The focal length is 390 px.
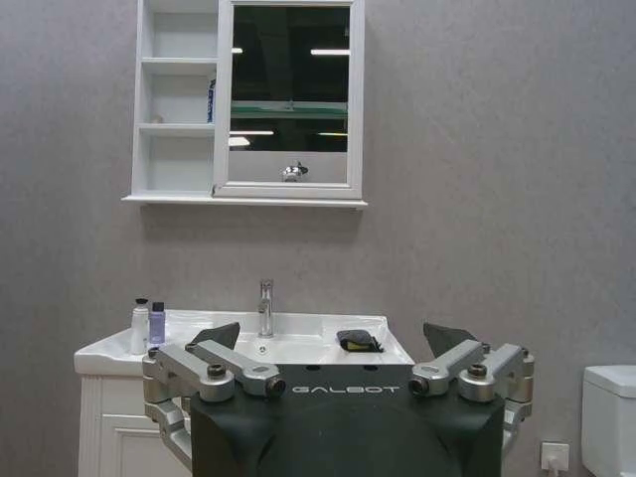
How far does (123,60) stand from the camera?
4.434ft

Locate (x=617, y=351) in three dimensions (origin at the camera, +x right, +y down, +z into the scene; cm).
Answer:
(102.2, 36.8, 127.8)

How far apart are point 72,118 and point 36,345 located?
0.811 metres

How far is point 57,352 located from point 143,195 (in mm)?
650

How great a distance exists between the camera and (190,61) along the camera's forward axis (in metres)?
1.258

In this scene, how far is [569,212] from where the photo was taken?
4.234ft

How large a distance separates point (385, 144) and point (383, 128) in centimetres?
5.5

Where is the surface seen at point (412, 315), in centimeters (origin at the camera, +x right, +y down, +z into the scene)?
(34.1, 25.2, 131.0)

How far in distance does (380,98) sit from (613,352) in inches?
45.62

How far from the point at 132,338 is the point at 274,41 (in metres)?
0.995

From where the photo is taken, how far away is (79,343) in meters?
1.325

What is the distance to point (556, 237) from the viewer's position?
4.237 feet

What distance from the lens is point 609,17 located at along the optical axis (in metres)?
1.288

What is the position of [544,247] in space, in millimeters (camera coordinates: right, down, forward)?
(782, 22, 1293)

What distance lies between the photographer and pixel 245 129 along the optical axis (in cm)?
124.2

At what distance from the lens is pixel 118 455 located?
2.892ft

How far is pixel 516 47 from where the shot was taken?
1.298m

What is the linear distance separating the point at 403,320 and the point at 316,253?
0.373 metres
